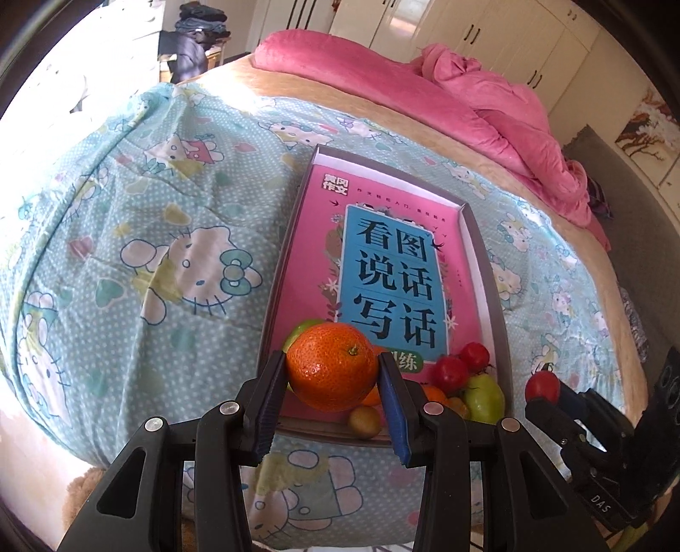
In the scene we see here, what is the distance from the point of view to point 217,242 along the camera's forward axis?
214 millimetres

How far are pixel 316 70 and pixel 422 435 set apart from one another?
777 mm

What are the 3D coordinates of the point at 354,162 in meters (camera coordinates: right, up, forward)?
(0.025, 0.161, 0.300)

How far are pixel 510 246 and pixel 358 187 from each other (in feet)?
0.979

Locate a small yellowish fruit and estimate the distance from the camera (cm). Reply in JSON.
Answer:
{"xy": [365, 421], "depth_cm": 15.6}

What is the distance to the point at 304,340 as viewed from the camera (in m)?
0.108

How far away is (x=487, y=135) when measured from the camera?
0.591m

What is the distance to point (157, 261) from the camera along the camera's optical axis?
0.182 meters

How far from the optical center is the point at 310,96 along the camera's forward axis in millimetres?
446

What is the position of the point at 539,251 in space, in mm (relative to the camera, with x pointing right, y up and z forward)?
(430, 83, 426)

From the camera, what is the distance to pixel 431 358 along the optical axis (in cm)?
21.8

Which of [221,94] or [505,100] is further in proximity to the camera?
[505,100]

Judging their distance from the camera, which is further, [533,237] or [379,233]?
[533,237]

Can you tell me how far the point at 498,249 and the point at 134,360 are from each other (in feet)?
1.571

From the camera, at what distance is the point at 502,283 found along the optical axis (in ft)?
1.060

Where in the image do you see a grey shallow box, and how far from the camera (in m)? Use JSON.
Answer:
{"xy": [488, 264], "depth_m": 0.273}

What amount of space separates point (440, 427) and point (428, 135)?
64.6 cm

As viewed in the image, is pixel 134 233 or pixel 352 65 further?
pixel 352 65

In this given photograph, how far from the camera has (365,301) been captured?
0.227 m
